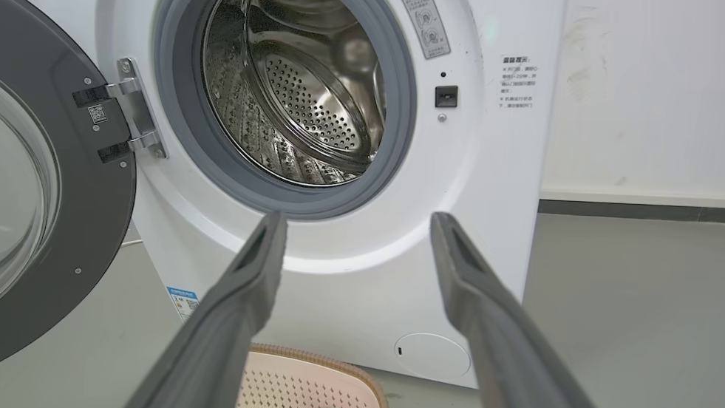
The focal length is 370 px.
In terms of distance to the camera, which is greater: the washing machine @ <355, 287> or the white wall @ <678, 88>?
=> My answer is the white wall.
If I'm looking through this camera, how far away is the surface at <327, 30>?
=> 29.2 inches from the camera.
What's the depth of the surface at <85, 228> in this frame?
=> The depth is 18.0 inches.
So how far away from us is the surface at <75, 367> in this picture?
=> Somewhere near 28.0 inches.
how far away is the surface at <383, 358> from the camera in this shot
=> 23.6 inches.
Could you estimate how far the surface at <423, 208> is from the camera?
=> About 17.8 inches.
